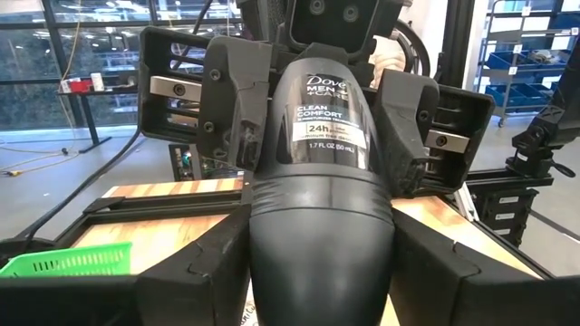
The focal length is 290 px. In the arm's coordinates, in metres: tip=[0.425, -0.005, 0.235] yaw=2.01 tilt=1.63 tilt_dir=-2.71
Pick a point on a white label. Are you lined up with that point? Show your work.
White label: pixel (339, 133)
Going straight down, the gripper lands at: (319, 216)
Gap right in the image ≈ 0.006 m
Gap up in the image ≈ -0.008 m, ignoring height (the point only appears above the landing spot because of the viewpoint)
Image right, in the arm's axes = (cos(yaw), sin(yaw)) = (cos(2.01), sin(2.01)) = (-0.425, 0.905)
Image up, in the arm's axes = (-sin(yaw), cos(yaw)) = (-0.905, -0.425)
Move = gap right · image right + gap up · image up = 0.006 · (-0.425, 0.905) + (-0.008) · (-0.905, -0.425) = (0.005, 0.009) m
Target = tip + move = (0.425, -0.005) + (0.005, 0.009) = (0.430, 0.004) m
Length of the move = √(0.005² + 0.009²) = 0.010 m
Lined up (within 0.02 m)? 0.010 < 0.02, so yes
